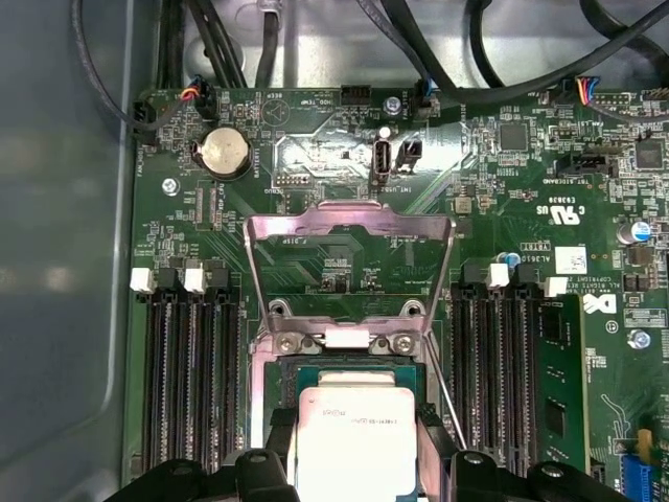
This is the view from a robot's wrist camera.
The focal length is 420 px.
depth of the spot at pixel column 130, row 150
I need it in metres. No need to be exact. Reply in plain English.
From the lens, the spot at pixel column 130, row 150 is about 0.18 m away.
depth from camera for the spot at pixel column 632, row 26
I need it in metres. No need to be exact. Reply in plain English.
The depth of the spot at pixel column 632, row 26 is 0.16 m.
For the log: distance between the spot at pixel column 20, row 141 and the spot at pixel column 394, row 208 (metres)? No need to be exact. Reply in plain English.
The spot at pixel column 20, row 141 and the spot at pixel column 394, row 208 sit about 0.13 m from each other.
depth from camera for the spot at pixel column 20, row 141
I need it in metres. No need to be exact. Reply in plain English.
The camera sees the spot at pixel column 20, row 141 at a depth of 0.12 m.
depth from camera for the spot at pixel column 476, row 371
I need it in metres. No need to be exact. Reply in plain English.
From the viewpoint of this photo, the spot at pixel column 476, row 371 is 0.17 m away.
